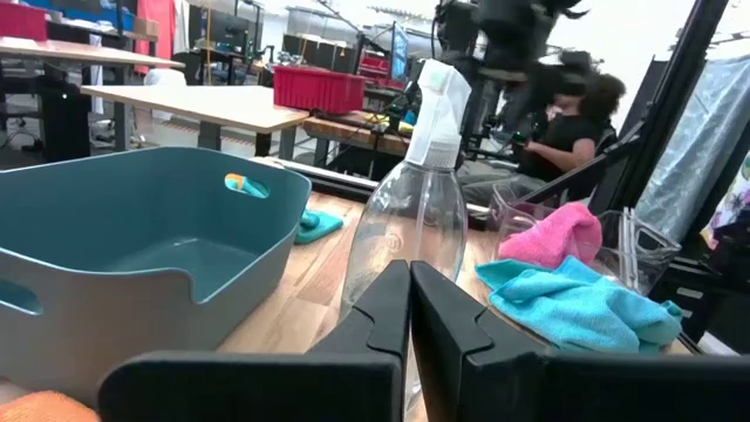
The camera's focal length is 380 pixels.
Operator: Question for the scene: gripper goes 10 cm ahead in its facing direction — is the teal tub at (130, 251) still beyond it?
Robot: yep
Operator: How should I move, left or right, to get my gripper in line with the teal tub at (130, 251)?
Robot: left
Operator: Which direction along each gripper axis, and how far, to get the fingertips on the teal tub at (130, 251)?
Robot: 27.8 cm left, 12.1 cm down, 27.1 cm forward
